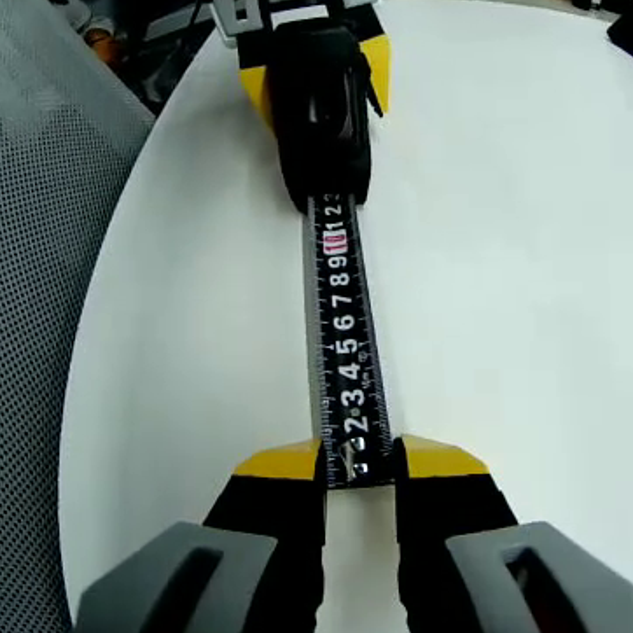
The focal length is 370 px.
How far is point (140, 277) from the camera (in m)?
0.18
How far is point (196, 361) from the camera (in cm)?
14.8
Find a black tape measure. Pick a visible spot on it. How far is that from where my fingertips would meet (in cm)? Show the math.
Where the fingertips would meet: pixel (360, 435), depth ≈ 12.5 cm
Black tape measure: pixel (345, 352), depth ≈ 13.6 cm
Ahead = object depth - fingertip depth = 13.6 - 12.5 = 1.1 cm
Right of the fingertips ≈ -0.6 cm
Down from the fingertips ≈ -3.0 cm
Straight-line distance = sqrt(ahead^2 + right^2 + down^2) = sqrt(1.1^2 + (-0.6)^2 + (-3.0)^2) = 3.3 cm
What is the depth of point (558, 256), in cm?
16.3
